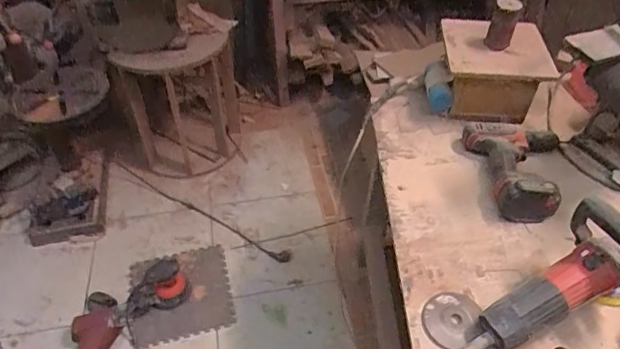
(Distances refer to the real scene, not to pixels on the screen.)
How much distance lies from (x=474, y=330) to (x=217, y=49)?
1279mm

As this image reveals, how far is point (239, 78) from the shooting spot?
1982 mm

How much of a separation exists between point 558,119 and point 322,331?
0.85 m

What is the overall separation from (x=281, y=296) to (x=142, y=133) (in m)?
0.91

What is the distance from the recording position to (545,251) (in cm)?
75.9

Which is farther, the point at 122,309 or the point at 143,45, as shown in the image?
the point at 143,45

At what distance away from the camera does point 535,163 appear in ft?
2.84

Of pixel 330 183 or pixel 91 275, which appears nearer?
pixel 91 275

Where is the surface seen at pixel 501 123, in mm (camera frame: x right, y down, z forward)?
(358, -96, 889)

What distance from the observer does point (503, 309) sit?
621mm

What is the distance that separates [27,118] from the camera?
1.41m

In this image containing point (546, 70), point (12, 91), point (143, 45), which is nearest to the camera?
point (546, 70)

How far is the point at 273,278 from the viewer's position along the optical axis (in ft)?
4.96

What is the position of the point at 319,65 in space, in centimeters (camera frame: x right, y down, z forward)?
(3.8, -45.0, 196.9)

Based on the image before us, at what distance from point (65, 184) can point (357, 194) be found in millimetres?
1003

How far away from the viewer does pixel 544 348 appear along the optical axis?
63.4 centimetres

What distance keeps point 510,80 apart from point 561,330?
0.47 meters

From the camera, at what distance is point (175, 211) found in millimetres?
1703

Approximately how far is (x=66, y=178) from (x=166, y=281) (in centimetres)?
60.5

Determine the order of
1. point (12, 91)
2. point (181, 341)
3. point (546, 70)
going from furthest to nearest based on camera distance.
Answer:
point (12, 91), point (181, 341), point (546, 70)

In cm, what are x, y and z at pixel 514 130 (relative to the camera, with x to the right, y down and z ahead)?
(37.9, -8.2, 88.1)

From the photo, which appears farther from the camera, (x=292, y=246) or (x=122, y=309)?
(x=292, y=246)

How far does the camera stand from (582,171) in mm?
858
